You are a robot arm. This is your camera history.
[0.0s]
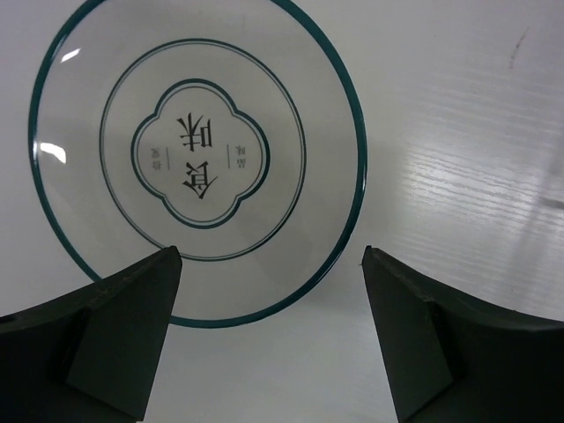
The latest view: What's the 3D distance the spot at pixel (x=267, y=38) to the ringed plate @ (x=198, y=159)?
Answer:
7.1 centimetres
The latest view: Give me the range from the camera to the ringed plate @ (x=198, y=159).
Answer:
18.8 centimetres
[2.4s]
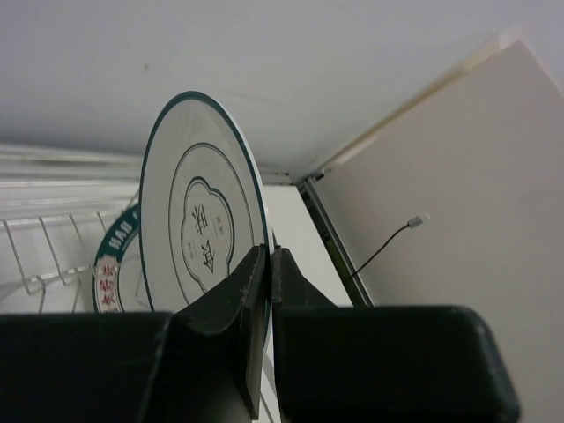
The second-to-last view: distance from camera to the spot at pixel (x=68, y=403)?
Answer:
7.4 centimetres
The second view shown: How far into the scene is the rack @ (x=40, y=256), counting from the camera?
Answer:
35.4 centimetres
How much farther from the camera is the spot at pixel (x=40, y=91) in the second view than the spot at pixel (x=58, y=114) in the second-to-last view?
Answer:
17.7 centimetres
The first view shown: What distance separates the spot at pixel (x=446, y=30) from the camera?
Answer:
15.8 centimetres
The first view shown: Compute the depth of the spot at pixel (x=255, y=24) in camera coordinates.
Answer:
17.0 centimetres
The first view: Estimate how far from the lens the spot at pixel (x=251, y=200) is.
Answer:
18.7 centimetres
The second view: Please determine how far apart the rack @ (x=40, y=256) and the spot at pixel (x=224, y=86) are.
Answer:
32.1 centimetres
